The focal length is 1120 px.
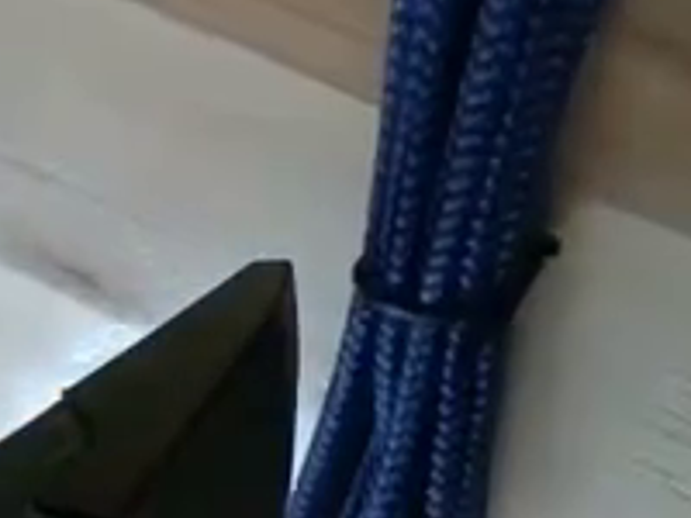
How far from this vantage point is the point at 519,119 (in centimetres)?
9.7

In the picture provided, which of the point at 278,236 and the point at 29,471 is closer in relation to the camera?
the point at 29,471

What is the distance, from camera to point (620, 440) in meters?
0.120

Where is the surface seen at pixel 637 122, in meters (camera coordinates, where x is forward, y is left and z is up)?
(0.099, -0.027, 0.012)

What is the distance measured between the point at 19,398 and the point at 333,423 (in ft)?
0.171

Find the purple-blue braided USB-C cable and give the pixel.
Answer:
[523,15]

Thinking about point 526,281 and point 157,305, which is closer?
point 526,281

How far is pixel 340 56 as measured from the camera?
0.108 m

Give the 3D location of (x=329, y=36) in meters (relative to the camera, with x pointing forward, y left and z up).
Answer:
(0.107, 0.001, 0.022)

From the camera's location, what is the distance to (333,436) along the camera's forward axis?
0.411 feet

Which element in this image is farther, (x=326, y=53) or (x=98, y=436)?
(x=326, y=53)

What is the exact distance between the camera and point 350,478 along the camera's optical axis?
129 mm

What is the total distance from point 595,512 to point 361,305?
0.038m

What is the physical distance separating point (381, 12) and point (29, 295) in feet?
0.212

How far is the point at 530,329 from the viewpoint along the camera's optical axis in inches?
4.60

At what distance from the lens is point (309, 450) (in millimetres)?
130

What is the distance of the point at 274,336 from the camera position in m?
0.095
